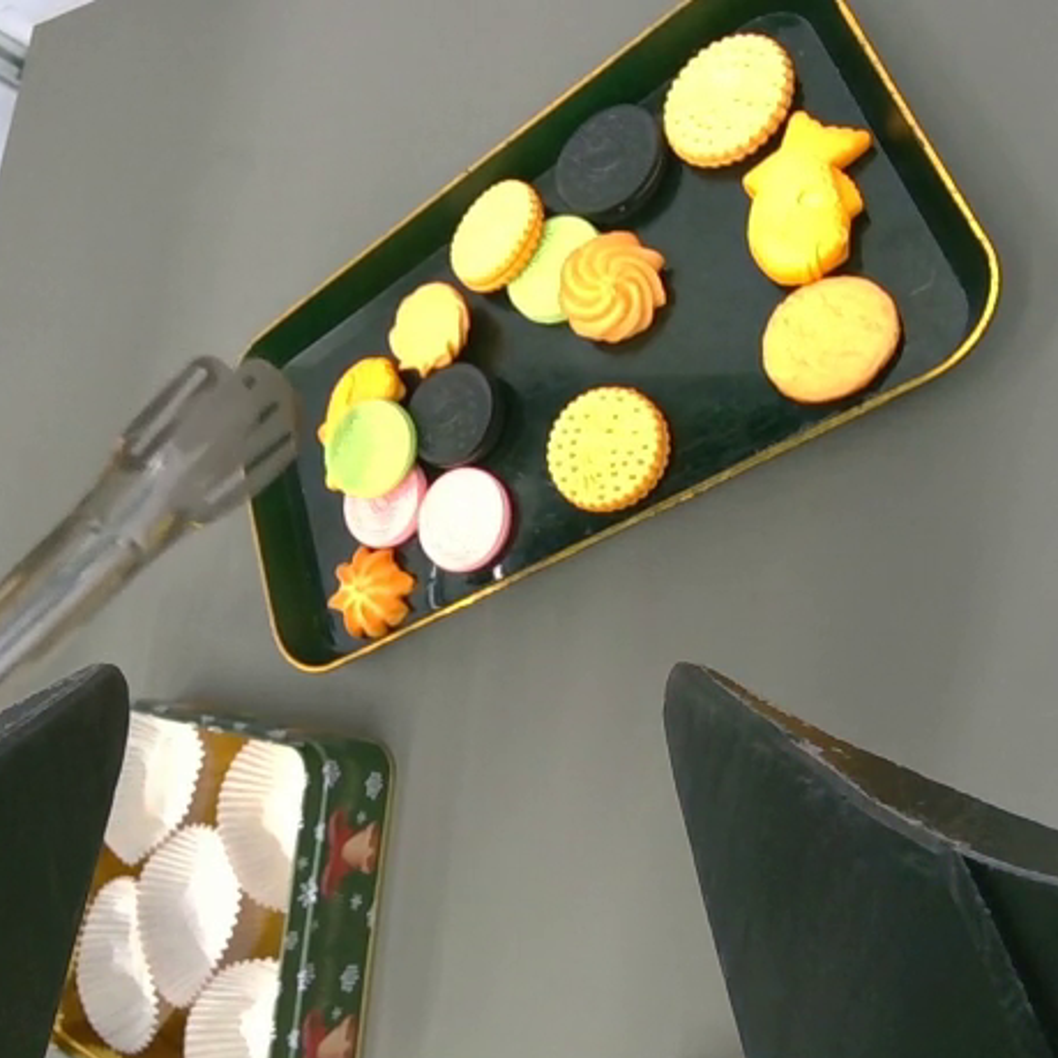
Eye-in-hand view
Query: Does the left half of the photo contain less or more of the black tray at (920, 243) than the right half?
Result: less
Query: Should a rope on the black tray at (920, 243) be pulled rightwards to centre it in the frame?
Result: no
